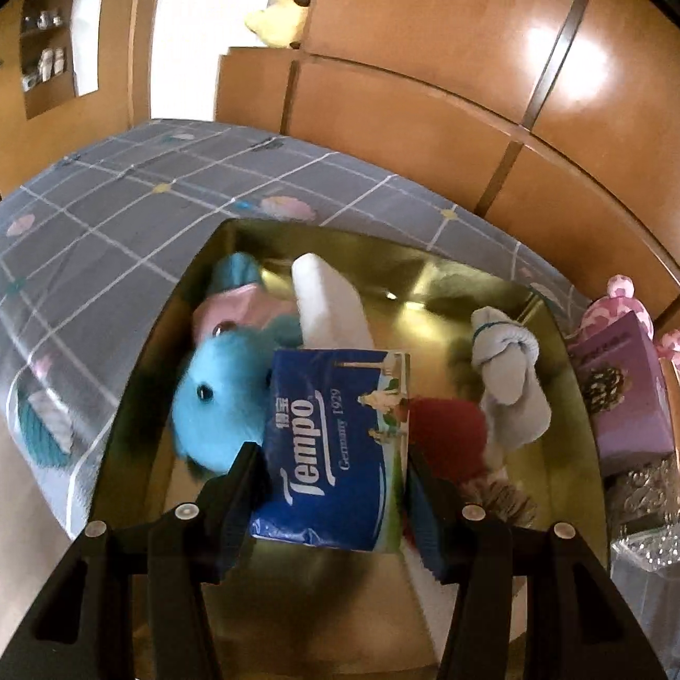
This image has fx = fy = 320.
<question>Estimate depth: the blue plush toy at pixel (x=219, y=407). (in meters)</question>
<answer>About 0.130 meters</answer>
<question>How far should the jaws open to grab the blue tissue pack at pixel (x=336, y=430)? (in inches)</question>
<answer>About 1.9 inches</answer>
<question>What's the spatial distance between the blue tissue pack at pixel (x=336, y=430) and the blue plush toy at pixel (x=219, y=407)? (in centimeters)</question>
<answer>About 5.5 centimeters</answer>
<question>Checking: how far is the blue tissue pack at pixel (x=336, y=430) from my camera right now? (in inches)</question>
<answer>About 4.1 inches</answer>
